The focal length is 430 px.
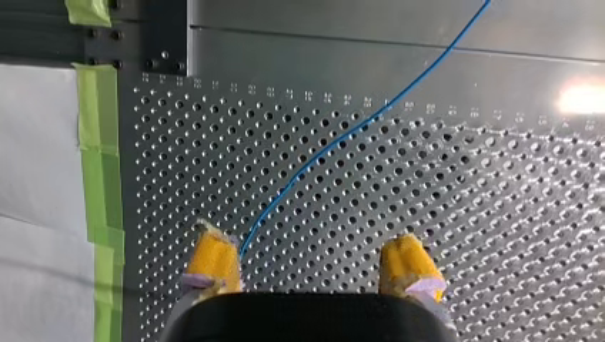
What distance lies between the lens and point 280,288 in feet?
1.642

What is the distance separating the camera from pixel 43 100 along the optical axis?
19.69 inches

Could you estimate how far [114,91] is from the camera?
0.476 meters

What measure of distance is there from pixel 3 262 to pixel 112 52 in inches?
13.81

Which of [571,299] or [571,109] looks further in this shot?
[571,299]

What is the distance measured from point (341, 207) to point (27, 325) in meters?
0.498

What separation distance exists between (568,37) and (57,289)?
0.655 meters

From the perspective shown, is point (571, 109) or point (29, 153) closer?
point (571, 109)

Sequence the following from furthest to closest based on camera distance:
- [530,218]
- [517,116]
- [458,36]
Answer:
1. [530,218]
2. [517,116]
3. [458,36]

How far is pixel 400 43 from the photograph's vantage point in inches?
15.84

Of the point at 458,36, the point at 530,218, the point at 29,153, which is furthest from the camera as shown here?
the point at 29,153

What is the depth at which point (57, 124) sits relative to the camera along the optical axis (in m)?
0.505

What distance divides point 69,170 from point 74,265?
130 mm

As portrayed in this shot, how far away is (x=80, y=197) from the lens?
526 mm

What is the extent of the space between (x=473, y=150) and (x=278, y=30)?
8.70 inches

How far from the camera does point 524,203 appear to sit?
41.7 centimetres

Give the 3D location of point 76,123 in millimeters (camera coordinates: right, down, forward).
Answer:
(-263, -69, 498)

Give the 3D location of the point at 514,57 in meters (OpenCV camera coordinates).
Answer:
(0.187, -0.112, 0.384)

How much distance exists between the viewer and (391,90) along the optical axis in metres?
0.414

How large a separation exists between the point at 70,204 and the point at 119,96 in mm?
159

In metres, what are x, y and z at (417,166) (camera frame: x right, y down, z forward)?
(0.113, -0.017, 0.429)

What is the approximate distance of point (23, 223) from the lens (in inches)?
22.05

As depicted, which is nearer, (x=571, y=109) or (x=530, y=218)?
(x=571, y=109)
